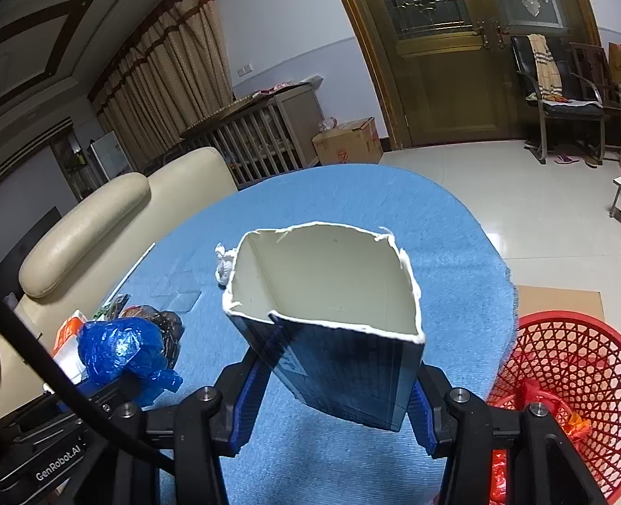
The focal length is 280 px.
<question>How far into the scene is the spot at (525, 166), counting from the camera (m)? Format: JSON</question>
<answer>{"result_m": 1.49}</answer>
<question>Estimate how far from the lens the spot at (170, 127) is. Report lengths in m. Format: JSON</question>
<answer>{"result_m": 3.11}</answer>
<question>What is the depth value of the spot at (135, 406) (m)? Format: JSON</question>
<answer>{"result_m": 0.06}</answer>
